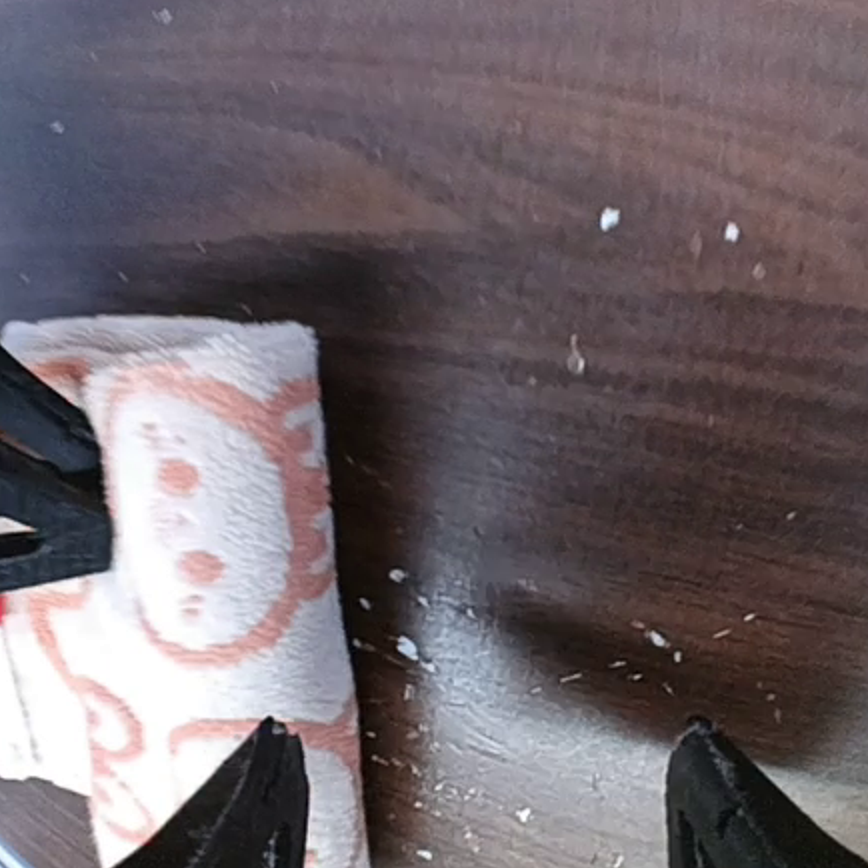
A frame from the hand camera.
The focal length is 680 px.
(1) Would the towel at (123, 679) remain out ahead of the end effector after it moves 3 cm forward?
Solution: Nope.
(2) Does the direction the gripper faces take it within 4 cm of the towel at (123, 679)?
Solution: Nope.
